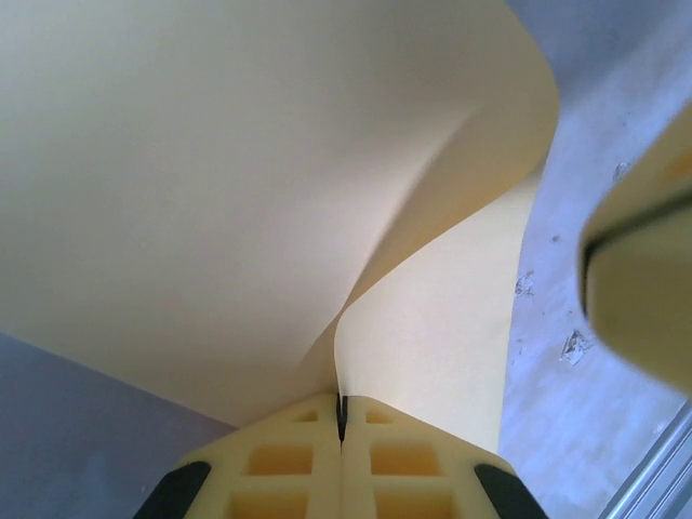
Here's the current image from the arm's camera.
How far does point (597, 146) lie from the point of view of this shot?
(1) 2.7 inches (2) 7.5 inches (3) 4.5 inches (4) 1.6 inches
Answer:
3
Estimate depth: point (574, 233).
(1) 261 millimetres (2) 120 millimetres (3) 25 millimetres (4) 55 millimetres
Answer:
2
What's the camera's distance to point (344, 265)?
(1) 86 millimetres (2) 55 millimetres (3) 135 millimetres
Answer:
1
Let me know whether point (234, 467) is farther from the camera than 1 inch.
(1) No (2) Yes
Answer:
2
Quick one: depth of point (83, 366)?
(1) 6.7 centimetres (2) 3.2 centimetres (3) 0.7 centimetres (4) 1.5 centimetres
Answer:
1
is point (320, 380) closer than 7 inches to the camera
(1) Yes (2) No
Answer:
1
